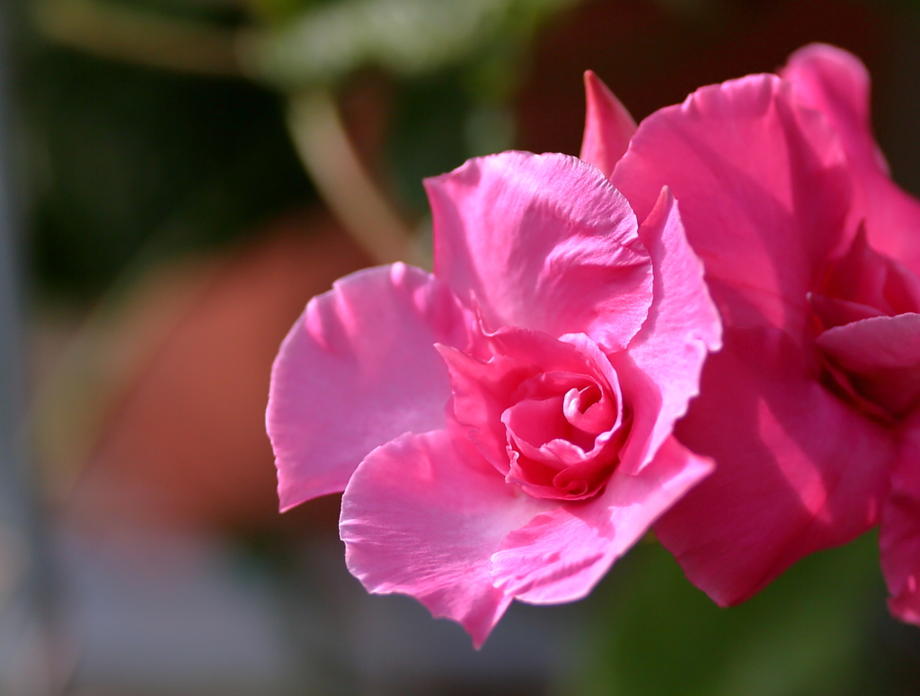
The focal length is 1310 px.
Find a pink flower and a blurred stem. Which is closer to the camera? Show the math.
Pink flower: pixel (499, 392), depth ≈ 18.5 cm
Blurred stem: pixel (349, 182), depth ≈ 31.8 cm
Depths: 18.5 < 31.8
Closer: pink flower
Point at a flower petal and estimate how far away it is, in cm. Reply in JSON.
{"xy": [667, 334], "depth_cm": 17.4}
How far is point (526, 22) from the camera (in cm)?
27.0
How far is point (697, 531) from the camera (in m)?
0.177
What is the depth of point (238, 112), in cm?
36.6
